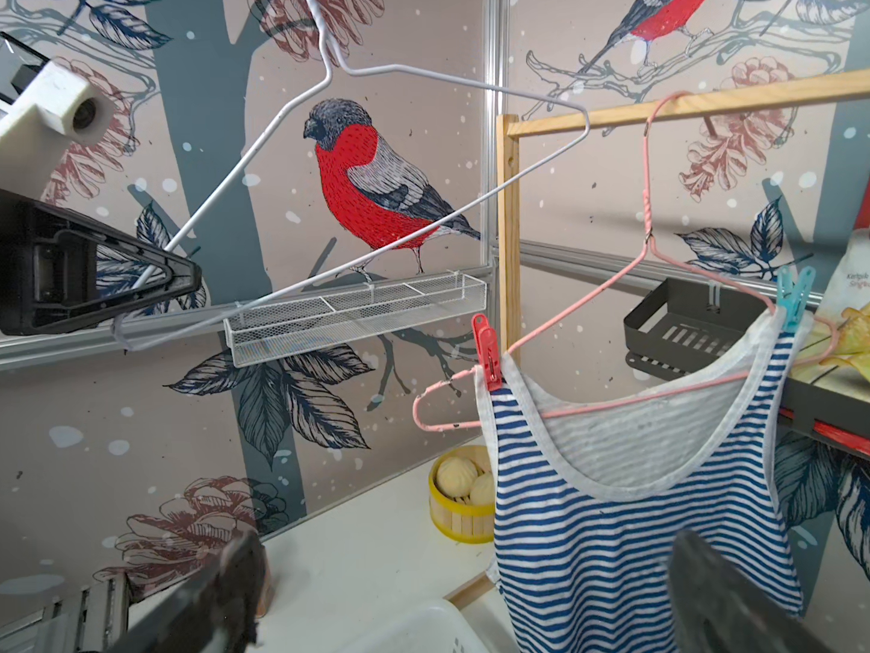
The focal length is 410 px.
left/right distance from the fingertips to the teal clothespin seen at column 792, row 288
(in cm) No need to be exact. Digits only. Count right as positive. -> +29
Tell me how far into the scene the teal clothespin seen at column 792, row 288 sits, measured from the camera. (in cm) No need to be exact. Digits only. -> 37
Should the end effector go left or right so it's aligned with the red clothespin seen at column 482, row 331? -> right
